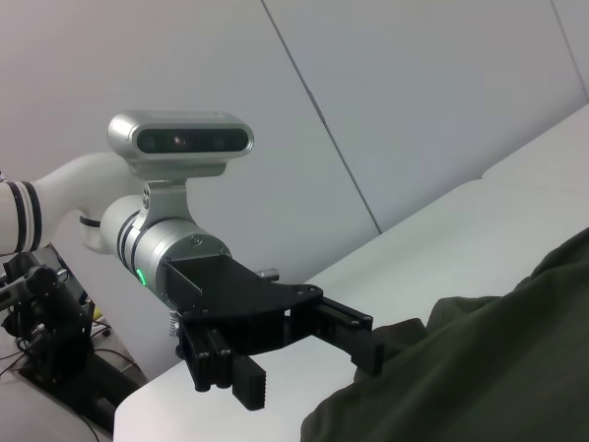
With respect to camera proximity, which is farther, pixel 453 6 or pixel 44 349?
pixel 44 349

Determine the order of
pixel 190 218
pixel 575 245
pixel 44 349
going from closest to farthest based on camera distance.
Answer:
pixel 190 218, pixel 575 245, pixel 44 349

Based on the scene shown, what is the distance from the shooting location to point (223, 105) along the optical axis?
783 millimetres

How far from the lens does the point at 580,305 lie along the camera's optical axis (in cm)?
47.5

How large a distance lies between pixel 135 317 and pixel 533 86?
26.09 inches

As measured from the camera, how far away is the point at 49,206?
48.0 centimetres

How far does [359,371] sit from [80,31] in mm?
511

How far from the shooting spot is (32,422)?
181.6 cm

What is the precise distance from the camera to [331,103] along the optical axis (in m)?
0.82

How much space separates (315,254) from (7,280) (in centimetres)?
117.5

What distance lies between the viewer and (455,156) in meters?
0.88

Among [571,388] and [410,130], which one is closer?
[571,388]

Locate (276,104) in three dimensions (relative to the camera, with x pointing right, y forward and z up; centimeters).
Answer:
(-2.4, 80.1, 15.6)

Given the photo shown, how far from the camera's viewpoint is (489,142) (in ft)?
2.92

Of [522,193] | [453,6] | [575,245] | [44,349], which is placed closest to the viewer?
[575,245]

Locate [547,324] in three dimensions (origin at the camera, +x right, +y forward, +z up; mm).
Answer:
(201, 475, -82)

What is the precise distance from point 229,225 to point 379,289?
237 mm

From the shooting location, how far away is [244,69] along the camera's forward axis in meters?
0.78

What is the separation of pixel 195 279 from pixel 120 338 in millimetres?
564

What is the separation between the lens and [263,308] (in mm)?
288

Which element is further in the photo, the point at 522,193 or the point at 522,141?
the point at 522,141

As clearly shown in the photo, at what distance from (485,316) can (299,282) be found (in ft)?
1.25

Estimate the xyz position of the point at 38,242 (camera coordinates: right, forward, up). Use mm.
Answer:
(-203, 480, -17)
